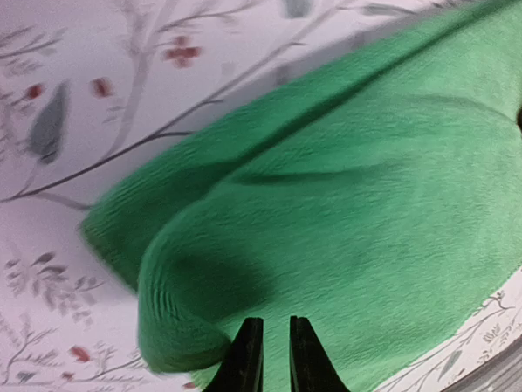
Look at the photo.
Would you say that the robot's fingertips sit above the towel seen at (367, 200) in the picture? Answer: No.
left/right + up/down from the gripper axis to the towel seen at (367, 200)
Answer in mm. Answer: 34 mm right and 33 mm up to line up with the towel.
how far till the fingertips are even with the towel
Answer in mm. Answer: 32 mm in the pointing direction.
